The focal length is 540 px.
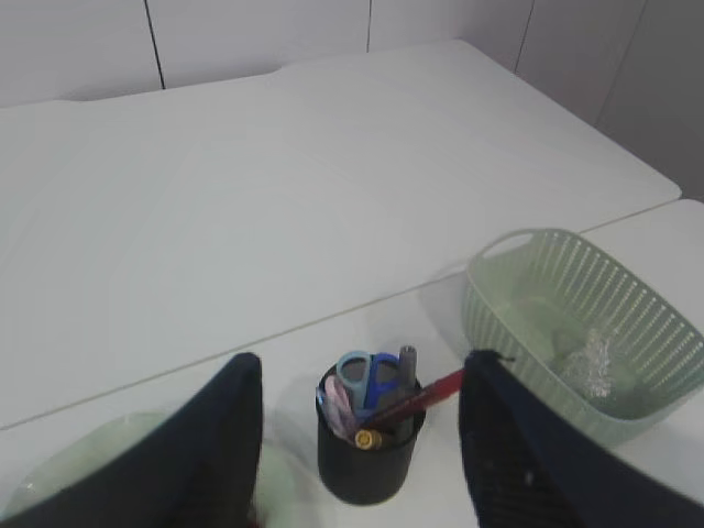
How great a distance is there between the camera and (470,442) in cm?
11.1

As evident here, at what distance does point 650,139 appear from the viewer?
139.1 cm

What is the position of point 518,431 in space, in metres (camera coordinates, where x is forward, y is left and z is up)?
(0.085, -0.026, -0.029)

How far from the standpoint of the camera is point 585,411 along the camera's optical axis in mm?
427

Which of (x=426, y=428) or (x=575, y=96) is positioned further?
(x=575, y=96)

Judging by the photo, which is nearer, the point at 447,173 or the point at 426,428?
the point at 426,428

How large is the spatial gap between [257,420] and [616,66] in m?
1.549

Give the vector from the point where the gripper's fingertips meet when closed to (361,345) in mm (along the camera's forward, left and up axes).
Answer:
(446, -7, -73)

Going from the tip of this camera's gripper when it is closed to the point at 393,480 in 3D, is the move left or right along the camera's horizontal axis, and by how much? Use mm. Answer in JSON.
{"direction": "right", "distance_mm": 30}

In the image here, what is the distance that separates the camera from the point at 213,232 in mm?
679

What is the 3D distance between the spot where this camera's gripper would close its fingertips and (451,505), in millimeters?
390

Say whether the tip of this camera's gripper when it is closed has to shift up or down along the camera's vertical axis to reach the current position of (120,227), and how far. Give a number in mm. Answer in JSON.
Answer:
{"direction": "up", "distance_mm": 55}

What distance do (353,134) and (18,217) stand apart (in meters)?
0.476

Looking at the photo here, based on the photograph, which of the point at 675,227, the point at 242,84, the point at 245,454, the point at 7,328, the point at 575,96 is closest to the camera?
the point at 245,454

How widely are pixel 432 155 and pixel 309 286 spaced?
0.325m

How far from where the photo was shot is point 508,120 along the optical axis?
3.000ft

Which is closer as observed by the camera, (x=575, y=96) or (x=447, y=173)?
(x=447, y=173)

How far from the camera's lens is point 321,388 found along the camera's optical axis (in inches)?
16.15

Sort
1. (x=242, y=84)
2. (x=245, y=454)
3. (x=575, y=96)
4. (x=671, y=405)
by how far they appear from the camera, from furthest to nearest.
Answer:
1. (x=575, y=96)
2. (x=242, y=84)
3. (x=671, y=405)
4. (x=245, y=454)

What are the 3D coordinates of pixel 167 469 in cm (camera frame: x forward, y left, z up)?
(7.5, 2.5, -3.1)

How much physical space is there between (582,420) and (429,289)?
0.759 feet

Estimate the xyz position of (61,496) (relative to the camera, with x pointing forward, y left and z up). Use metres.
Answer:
(0.068, 0.036, -0.031)

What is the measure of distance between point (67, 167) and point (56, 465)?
478 millimetres

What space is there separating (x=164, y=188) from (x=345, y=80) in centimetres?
41.4

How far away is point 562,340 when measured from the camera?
0.581 m

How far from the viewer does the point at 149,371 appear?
0.532 m

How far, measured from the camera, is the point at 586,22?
1.253m
